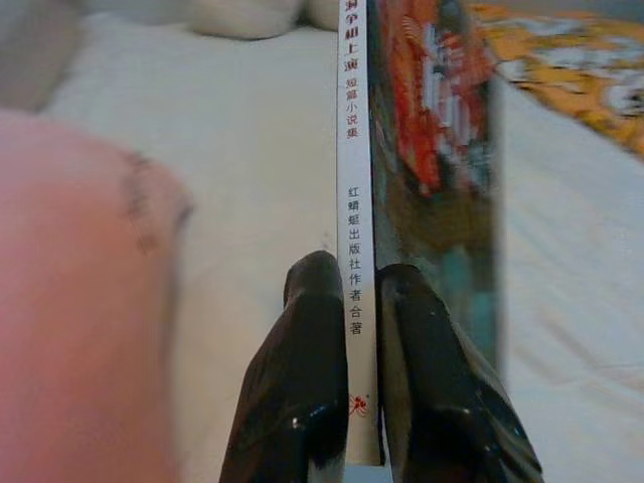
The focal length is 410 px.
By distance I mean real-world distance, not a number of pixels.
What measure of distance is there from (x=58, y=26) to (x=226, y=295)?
814 millimetres

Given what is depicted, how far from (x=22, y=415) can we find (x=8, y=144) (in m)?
0.173

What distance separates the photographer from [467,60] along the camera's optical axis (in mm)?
200

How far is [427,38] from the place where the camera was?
0.528 ft

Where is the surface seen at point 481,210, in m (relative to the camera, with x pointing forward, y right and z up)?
(0.208, 0.079, 0.017)

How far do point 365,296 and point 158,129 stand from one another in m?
0.531

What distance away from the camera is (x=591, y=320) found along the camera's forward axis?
1.075ft

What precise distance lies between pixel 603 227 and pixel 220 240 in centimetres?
38.8

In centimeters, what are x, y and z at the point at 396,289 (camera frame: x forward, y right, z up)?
(7.9, 1.4, -0.9)

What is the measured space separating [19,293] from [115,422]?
69 mm

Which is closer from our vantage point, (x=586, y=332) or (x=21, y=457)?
(x=21, y=457)

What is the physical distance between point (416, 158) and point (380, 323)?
8.0 centimetres

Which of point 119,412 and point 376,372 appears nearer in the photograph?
point 376,372

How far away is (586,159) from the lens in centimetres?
53.2

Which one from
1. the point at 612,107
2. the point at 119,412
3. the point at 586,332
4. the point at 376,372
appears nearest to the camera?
the point at 376,372

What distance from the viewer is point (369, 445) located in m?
0.080

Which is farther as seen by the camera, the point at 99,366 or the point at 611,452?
the point at 611,452

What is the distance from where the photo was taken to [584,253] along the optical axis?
0.391 m

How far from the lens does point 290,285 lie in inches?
3.31

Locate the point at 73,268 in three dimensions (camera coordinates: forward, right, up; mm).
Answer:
(199, -123, -12)

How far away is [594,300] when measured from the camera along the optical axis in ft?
1.130

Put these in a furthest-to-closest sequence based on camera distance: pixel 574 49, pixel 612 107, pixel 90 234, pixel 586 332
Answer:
pixel 574 49 → pixel 612 107 → pixel 586 332 → pixel 90 234

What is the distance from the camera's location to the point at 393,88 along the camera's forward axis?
12.9 cm
